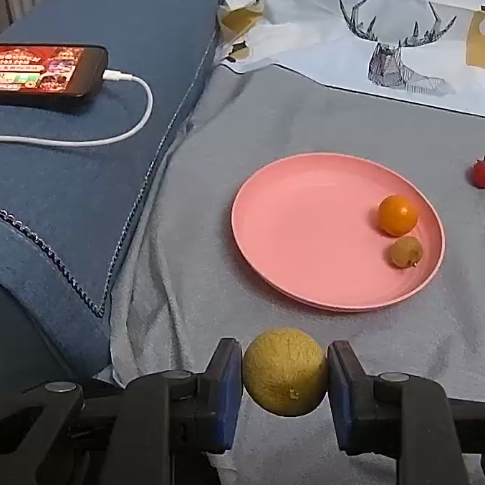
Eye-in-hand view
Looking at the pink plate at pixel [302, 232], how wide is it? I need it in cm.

20.1 centimeters.

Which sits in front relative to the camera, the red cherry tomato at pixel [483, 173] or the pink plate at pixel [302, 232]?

The pink plate.

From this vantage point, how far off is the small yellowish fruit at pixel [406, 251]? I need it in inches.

18.7 inches.

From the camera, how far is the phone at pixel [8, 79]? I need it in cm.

36.1 centimeters.

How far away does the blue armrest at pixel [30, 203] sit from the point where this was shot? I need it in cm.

31.7 centimeters.

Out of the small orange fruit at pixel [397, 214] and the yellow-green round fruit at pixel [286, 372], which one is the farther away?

The small orange fruit.

